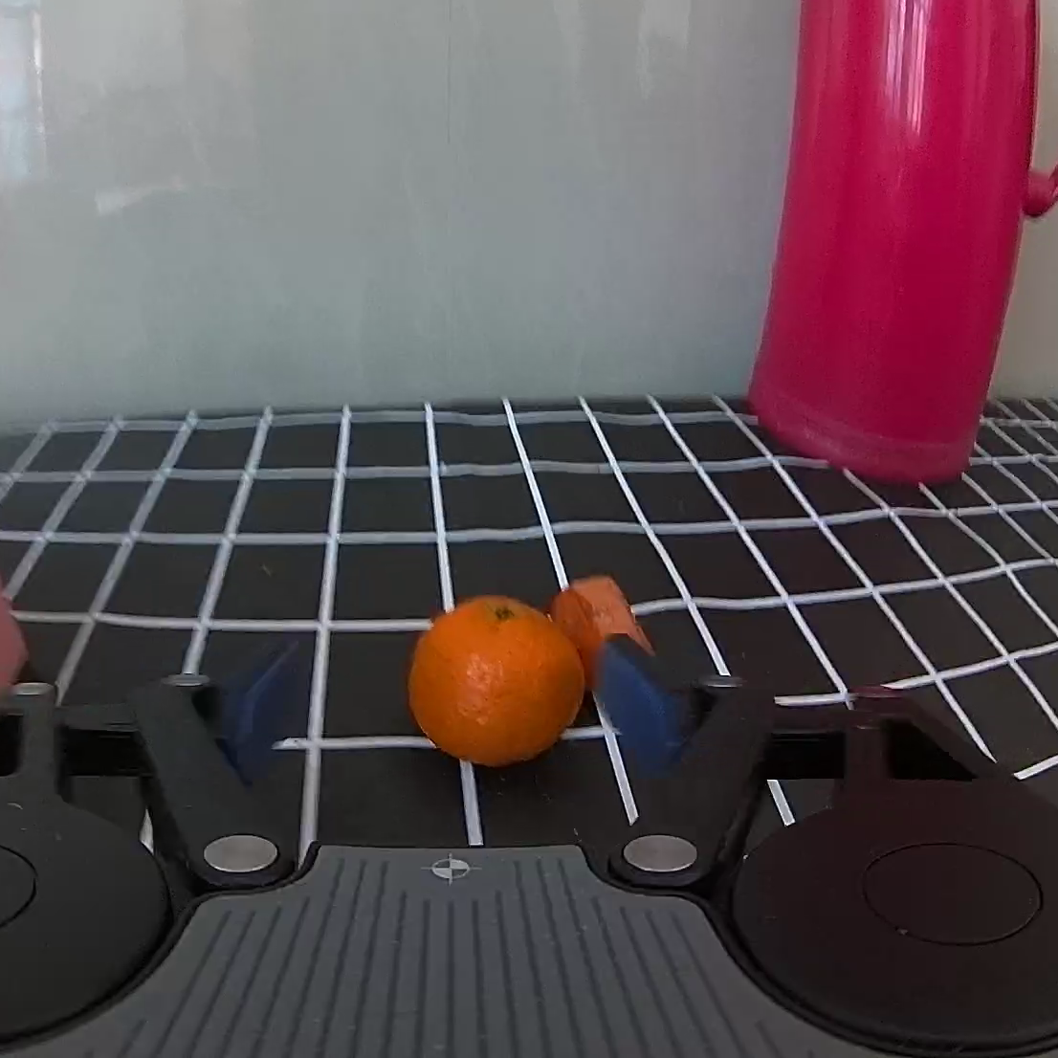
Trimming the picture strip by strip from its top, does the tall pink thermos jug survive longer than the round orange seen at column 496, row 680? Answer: No.
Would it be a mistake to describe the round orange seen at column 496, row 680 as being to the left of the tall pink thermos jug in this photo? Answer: No.
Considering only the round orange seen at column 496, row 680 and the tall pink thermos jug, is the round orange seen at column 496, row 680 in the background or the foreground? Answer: The foreground.
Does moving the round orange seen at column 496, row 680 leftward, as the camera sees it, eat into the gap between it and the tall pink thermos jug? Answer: No.
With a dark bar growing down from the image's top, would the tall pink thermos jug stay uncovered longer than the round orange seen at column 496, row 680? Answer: No.
